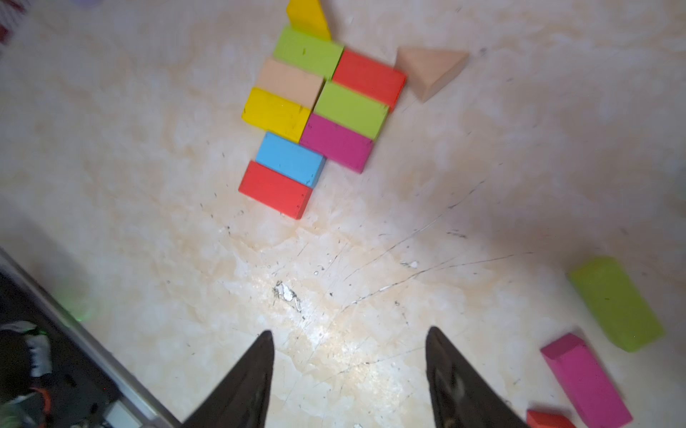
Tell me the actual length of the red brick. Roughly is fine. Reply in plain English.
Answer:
The maximum extent of the red brick is roughly 6 centimeters.
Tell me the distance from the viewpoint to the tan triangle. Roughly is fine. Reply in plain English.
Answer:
The estimated depth of the tan triangle from the camera is 19 centimeters.
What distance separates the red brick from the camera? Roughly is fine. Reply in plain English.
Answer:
The estimated depth of the red brick from the camera is 21 centimeters.
